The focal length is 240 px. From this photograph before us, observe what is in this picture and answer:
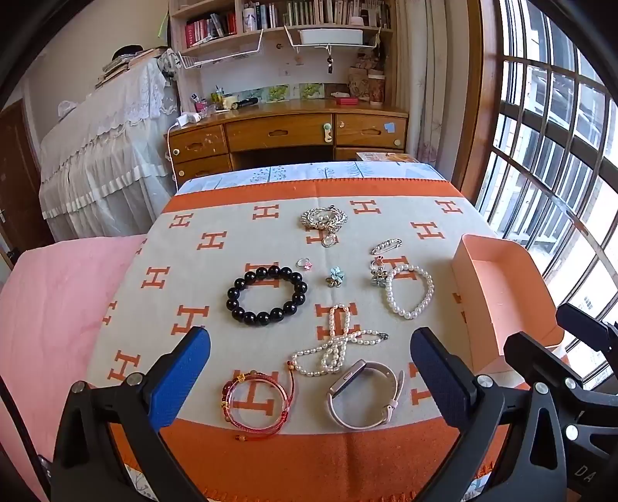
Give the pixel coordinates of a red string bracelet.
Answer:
(257,402)

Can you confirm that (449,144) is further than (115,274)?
Yes

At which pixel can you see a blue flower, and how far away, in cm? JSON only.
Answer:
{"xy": [335, 276], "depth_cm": 27.5}

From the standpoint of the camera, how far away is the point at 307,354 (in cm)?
22.2

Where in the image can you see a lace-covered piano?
(104, 147)

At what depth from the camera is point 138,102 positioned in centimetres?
80.8

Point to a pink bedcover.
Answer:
(50,309)

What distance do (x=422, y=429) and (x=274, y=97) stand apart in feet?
5.39

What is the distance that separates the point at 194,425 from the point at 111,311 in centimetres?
22.9

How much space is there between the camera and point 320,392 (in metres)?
0.19

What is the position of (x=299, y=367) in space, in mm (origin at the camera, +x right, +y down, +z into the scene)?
(-8, 100, 210)

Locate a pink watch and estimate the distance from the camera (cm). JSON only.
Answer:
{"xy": [365, 394], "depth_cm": 18.8}

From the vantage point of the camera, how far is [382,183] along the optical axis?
0.46m

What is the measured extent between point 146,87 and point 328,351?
1456mm

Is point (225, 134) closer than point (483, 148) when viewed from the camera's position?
No

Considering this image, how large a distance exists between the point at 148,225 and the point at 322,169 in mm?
1166

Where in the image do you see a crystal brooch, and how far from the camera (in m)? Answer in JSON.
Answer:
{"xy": [323, 220], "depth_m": 0.374}

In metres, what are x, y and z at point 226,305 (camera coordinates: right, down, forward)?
(-0.092, 0.049, 0.256)

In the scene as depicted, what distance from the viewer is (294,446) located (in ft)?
0.52

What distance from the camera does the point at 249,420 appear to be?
0.576ft

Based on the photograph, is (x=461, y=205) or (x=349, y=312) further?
(x=461, y=205)

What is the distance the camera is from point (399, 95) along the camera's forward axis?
0.88 metres

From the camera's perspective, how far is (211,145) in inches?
38.25
